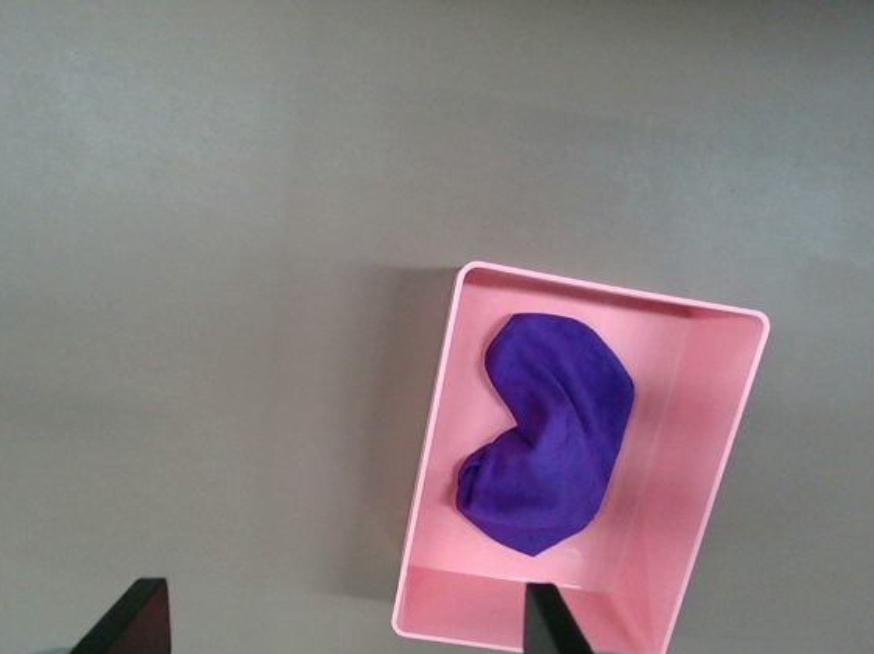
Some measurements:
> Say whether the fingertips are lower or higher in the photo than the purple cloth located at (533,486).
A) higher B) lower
B
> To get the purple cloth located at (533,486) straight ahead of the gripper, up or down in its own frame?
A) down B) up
A
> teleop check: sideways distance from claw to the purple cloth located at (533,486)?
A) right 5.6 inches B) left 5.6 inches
A
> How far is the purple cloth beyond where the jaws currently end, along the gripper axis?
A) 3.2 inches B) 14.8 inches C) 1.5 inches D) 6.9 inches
B
